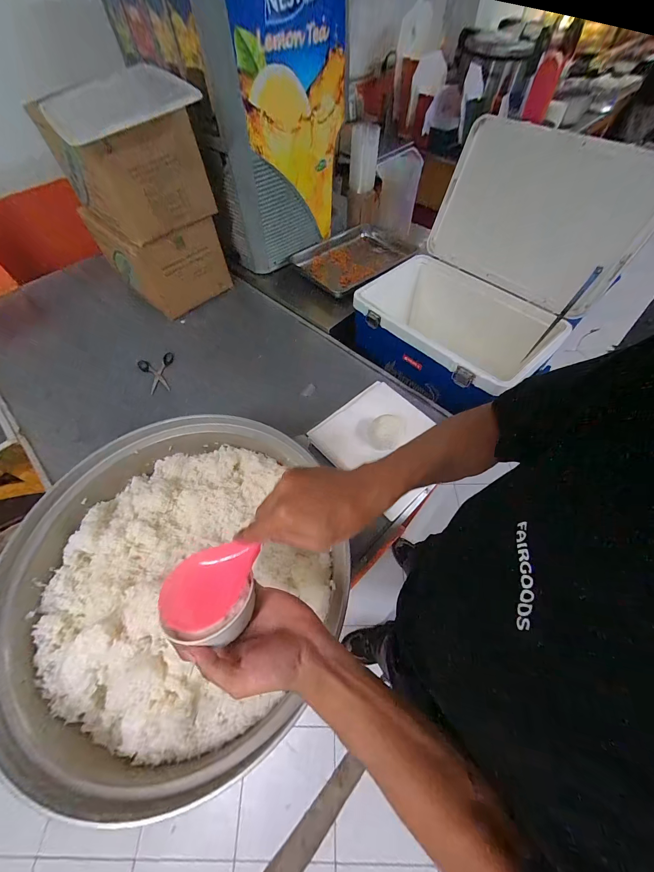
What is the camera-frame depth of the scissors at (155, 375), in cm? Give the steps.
Edge pixels: (169, 351), (169, 391)
Physical size across the line of sight ≈ 11.2 cm
Apparent size = 391 - 351 = 40 px
Focal length ≈ 310 px
Distance from the camera = focal length · physical size / apparent size = 310 · 11.2 / 40 = 86.8 cm
